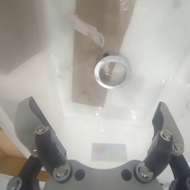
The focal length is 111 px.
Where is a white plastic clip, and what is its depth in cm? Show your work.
Location: (86, 30)
Endpoints: (67, 15), (104, 41)
Apparent size = sqrt((104 - 67)^2 + (41 - 15)^2) = 45 px
Real size ≈ 5.4 cm
Depth = focal length * real size / apparent size = 111 * 5.4 / 45 = 13.3 cm
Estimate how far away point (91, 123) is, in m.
0.25
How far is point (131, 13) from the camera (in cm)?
12.4
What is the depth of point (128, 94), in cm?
19.8
